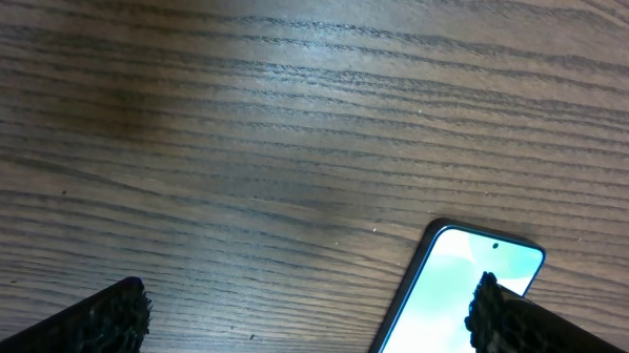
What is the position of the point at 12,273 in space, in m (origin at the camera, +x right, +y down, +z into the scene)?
(-0.117, 0.038, 0.131)

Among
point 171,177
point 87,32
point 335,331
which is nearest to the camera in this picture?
point 87,32

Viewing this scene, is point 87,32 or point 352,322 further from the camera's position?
point 352,322

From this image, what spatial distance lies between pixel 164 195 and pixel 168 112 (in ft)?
0.108

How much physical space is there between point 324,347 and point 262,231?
3.13 inches

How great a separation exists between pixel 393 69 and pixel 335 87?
0.026 m

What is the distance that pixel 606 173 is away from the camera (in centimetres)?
18.9

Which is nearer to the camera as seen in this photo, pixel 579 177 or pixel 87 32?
pixel 87 32

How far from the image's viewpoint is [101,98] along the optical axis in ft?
0.388

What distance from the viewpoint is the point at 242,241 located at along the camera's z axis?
0.490ft

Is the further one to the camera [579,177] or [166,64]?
[579,177]

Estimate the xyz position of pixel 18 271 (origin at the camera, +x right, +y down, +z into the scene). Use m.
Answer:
(-0.115, 0.037, 0.131)

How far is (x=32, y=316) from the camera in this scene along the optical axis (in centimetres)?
13.8

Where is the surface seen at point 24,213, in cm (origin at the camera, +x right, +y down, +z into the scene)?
(-10.7, 1.4, 12.5)

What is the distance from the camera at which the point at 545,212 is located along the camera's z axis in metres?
0.187

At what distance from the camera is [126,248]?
0.138m

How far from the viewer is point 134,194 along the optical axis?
132mm

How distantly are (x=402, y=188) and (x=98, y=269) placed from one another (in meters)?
0.135

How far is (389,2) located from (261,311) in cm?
14.7

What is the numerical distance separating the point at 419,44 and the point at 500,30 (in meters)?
0.039

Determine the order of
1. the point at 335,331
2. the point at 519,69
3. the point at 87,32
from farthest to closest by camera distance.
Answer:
the point at 335,331 → the point at 519,69 → the point at 87,32

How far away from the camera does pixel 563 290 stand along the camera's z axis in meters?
0.214

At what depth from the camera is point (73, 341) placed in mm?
68
